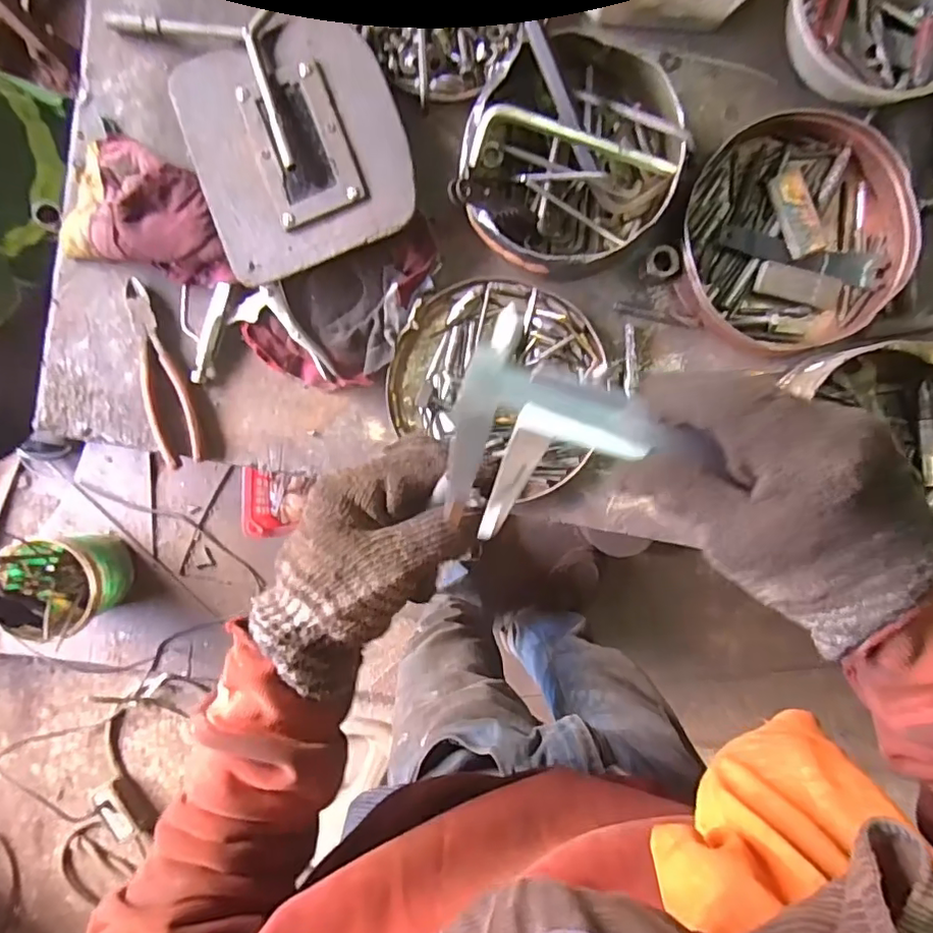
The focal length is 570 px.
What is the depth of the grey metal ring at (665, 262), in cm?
52.7
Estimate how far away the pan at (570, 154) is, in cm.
50.0
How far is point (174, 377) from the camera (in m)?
0.535
